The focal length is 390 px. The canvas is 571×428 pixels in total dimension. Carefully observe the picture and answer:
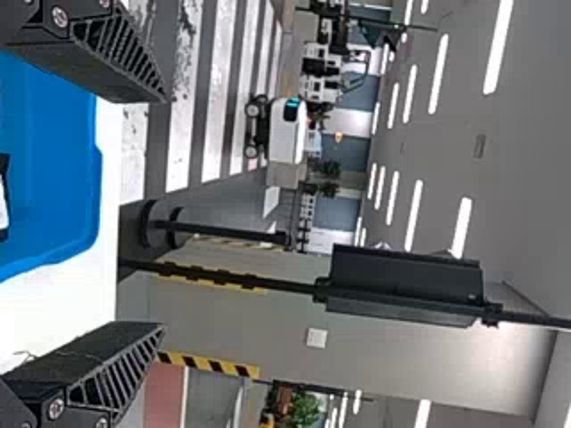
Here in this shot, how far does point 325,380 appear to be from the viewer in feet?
8.623

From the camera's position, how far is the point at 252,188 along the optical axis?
5608 millimetres

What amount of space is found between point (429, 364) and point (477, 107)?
3.189m

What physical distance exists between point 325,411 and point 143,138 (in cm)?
936.6

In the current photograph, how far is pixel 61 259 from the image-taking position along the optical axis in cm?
44.0

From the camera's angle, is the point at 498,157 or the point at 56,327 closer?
the point at 56,327

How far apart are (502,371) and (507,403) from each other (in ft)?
0.816

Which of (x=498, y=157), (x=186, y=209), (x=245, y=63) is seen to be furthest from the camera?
(x=245, y=63)

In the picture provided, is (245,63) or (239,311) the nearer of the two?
(239,311)

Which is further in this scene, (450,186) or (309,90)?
(309,90)

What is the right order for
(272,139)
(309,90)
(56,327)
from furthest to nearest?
(309,90) → (272,139) → (56,327)

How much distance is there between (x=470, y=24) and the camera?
508.5cm

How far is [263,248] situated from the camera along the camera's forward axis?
10.920 ft

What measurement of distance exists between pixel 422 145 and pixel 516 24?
3280 mm

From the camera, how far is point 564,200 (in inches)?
98.34

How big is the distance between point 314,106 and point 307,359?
8356 mm

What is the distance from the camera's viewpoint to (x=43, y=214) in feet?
1.568

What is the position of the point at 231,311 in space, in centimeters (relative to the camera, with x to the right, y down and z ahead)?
(-36.0, 65.2, 261.2)

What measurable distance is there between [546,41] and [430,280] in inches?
102.13

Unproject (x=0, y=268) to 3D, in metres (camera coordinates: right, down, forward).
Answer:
(-0.262, 0.050, 0.369)

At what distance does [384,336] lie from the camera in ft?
8.241

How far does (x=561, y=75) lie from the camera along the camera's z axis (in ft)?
8.971

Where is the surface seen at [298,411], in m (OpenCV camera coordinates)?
(0.346, 4.970, 9.685)
